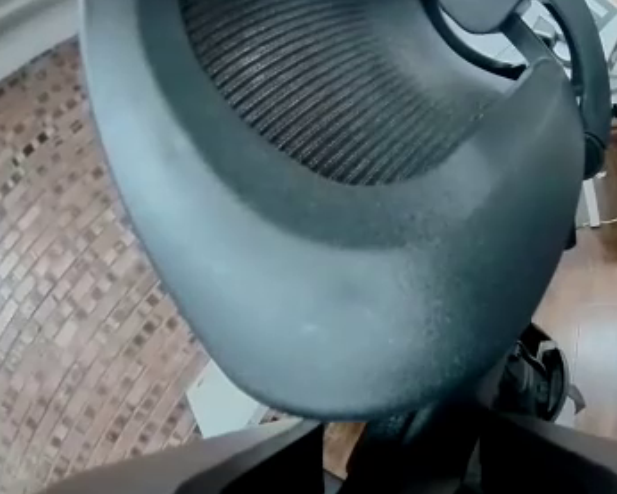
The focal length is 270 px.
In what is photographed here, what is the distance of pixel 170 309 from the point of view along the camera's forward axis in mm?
1196

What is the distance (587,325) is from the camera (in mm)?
694

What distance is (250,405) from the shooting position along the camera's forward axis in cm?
71.4

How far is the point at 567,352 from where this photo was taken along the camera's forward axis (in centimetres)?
69.6

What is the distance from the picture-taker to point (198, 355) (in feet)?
3.97

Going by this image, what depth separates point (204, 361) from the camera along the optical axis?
1214 millimetres

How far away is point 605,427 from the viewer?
1.300ft

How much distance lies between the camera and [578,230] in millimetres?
1062
